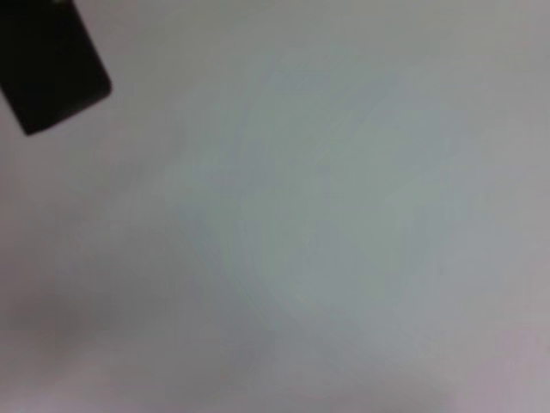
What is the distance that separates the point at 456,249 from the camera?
0.647 feet

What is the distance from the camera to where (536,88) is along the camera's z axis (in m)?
0.20

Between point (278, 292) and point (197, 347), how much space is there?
37mm

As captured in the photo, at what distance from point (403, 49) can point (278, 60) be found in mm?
48

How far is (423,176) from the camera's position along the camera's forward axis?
199 mm

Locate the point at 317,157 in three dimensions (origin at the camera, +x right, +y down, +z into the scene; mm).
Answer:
(18, -20, 200)

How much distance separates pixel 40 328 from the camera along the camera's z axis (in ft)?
0.65

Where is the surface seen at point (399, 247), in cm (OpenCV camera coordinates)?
(4.9, 1.4, 19.8)

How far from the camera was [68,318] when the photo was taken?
0.20 metres

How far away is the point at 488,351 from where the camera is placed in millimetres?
195

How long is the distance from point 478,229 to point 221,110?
10.7 cm

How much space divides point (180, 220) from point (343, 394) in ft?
0.29

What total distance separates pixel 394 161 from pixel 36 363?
155 mm

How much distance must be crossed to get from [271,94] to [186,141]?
3.7 centimetres

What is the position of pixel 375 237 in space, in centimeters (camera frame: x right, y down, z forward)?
(4.0, 1.0, 19.8)

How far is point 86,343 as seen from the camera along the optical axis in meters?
0.20

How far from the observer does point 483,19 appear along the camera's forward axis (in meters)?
0.20

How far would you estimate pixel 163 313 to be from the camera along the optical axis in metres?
0.20
